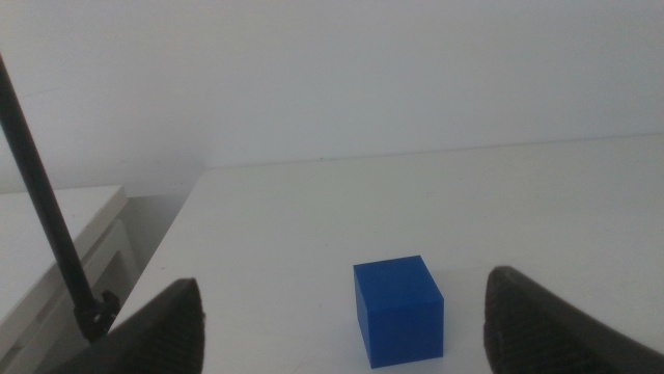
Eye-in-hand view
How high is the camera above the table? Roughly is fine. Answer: around 0.25 metres
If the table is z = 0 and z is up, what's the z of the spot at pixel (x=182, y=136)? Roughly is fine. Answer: around 0.05 metres
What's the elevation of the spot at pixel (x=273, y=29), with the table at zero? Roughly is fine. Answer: around 0.18 metres
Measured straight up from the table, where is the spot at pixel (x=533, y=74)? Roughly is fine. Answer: around 0.09 metres
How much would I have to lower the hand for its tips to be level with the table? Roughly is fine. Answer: around 0.17 metres
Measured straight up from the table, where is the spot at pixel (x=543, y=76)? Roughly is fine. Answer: around 0.09 metres
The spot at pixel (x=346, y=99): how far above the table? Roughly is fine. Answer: around 0.08 metres
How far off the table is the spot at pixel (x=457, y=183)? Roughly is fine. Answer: around 0.00 metres
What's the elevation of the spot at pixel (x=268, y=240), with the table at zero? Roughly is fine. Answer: around 0.00 metres
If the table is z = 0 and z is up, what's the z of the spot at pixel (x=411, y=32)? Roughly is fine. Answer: around 0.16 metres
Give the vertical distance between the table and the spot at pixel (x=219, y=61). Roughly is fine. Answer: around 0.15 metres
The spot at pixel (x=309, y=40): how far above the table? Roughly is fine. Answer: around 0.16 metres
